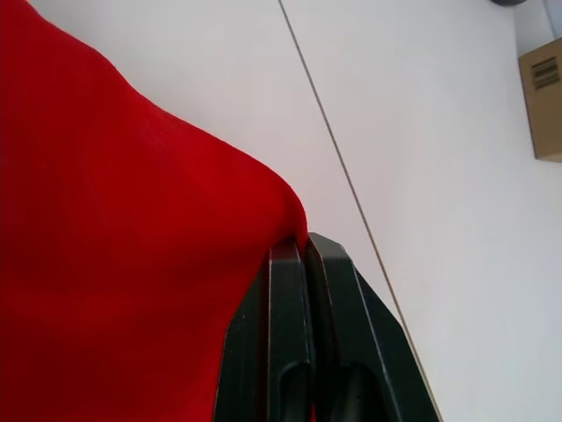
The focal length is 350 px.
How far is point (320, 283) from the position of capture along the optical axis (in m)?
0.07

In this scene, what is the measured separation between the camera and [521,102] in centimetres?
28.7

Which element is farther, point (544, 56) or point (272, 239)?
point (544, 56)

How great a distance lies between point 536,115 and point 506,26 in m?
0.08

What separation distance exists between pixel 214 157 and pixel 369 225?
9.4cm

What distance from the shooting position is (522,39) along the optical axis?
0.31 meters

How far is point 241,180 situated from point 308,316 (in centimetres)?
5.4

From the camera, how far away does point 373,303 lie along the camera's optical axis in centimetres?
6.5

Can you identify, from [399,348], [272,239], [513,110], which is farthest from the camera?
[513,110]

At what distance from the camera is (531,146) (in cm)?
28.5

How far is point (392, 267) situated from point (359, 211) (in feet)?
0.11

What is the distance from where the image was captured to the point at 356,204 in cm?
17.0

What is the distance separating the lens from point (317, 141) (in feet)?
0.53

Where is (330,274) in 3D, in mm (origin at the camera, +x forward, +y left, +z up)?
(69, -10, -13)

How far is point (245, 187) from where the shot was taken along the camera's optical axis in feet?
0.34

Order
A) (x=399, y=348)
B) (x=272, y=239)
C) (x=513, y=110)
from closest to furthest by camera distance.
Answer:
(x=399, y=348) → (x=272, y=239) → (x=513, y=110)

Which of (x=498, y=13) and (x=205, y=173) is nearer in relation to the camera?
(x=205, y=173)

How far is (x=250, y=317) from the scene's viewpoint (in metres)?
0.06

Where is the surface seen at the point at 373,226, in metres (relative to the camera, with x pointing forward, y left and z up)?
(0.174, -0.048, -0.008)

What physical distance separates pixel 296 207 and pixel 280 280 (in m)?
0.03

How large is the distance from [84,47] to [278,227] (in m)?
0.09

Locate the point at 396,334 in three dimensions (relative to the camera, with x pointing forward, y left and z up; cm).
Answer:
(6.1, -2.1, -2.2)
